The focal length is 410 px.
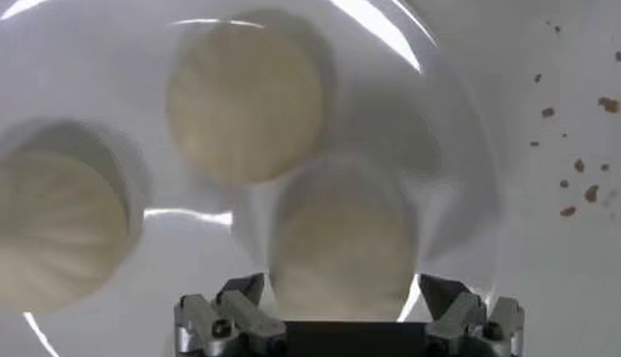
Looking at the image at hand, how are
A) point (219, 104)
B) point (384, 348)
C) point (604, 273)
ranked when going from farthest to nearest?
point (604, 273) > point (219, 104) > point (384, 348)

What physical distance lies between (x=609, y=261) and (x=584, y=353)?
65 millimetres

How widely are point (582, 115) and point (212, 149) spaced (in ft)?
0.738

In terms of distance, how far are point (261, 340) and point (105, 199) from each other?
114 mm

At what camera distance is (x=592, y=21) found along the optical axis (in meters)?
0.243

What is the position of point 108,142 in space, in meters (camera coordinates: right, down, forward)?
(-0.111, -0.020, 0.229)

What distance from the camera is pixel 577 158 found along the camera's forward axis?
9.91 inches

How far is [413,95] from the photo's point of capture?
22.6 centimetres

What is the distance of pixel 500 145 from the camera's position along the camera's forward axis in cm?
24.8

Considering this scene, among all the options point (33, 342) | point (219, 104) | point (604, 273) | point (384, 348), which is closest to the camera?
point (384, 348)

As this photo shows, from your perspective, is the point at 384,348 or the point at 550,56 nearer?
the point at 384,348

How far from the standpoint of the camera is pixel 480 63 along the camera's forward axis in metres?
0.242

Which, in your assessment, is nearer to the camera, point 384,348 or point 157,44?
point 384,348

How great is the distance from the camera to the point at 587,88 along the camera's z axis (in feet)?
0.812

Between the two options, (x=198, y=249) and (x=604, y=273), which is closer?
(x=198, y=249)

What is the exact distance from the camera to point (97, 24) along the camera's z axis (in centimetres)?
21.4

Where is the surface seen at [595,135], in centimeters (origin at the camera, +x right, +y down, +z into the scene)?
(18.0, -2.7, 25.1)

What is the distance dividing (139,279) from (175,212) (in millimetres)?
45

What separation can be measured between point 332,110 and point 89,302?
178 mm

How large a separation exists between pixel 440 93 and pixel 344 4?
0.228ft

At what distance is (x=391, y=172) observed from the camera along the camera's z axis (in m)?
0.239

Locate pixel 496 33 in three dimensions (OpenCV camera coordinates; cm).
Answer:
(11.1, -8.6, 24.1)

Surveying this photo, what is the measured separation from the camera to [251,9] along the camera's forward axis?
21.9cm
